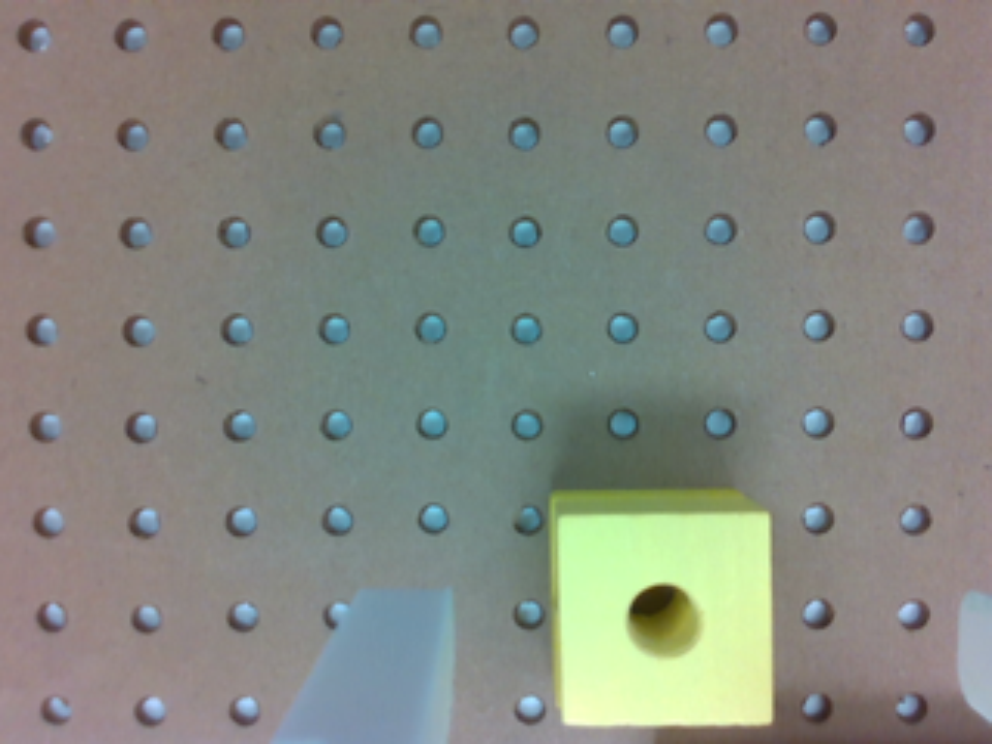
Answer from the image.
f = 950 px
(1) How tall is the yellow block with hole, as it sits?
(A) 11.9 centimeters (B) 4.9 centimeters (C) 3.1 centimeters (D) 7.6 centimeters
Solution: C
